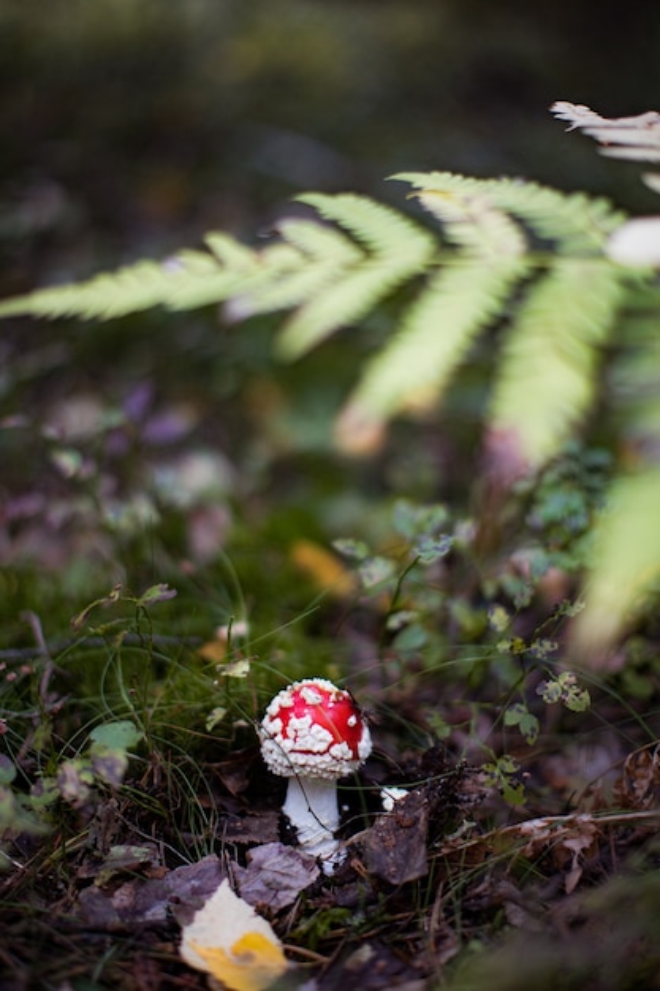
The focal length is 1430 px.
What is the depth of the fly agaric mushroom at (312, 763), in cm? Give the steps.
Edge pixels: (279, 692), (342, 861)
Actual size ~ 6.7 cm
Size in pixels = sqrt((342 - 279)**2 + (861 - 692)**2) = 180 px
Distance = focal length * actual size / size in pixels = 1430 * 6.7 / 180 = 53.2 cm
